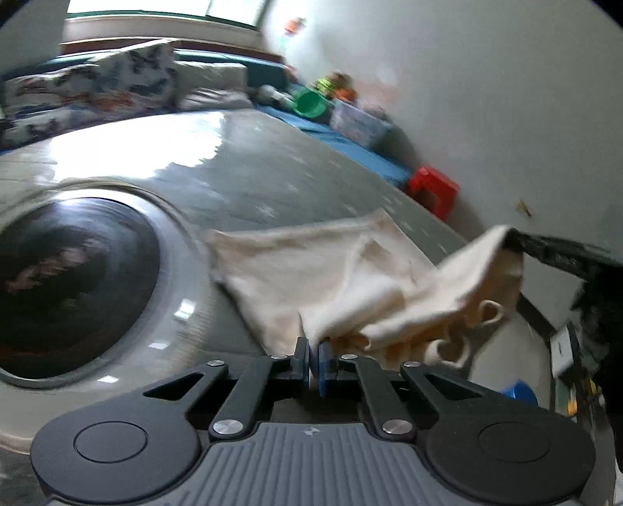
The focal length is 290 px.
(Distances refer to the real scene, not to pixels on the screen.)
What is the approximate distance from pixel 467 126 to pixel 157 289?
2.076 m

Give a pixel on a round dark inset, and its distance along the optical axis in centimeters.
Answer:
(70, 283), 18.3 centimeters

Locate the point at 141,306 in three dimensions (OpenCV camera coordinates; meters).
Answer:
(-0.137, 0.025, 0.201)

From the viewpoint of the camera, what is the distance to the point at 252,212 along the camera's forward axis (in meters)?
0.340

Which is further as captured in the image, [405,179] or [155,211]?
[405,179]

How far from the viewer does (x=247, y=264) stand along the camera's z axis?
0.272 meters

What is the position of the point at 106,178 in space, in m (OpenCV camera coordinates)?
(-0.265, -0.124, 0.287)

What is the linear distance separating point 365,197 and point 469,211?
170.5 cm

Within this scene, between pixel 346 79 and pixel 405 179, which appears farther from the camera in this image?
pixel 346 79

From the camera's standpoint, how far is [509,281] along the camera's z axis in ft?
0.717

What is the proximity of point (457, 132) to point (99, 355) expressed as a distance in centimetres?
215.0

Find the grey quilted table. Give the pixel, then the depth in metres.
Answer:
[253, 171], 0.416 metres

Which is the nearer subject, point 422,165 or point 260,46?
point 422,165

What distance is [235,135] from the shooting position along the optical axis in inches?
19.95

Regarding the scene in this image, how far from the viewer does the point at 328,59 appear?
1967 mm

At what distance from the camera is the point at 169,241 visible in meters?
0.261

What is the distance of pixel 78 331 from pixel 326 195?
38.0cm

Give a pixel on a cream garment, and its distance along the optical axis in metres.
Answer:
(319, 268), 0.291 metres

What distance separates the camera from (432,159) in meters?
1.837

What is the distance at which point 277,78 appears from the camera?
2.051m
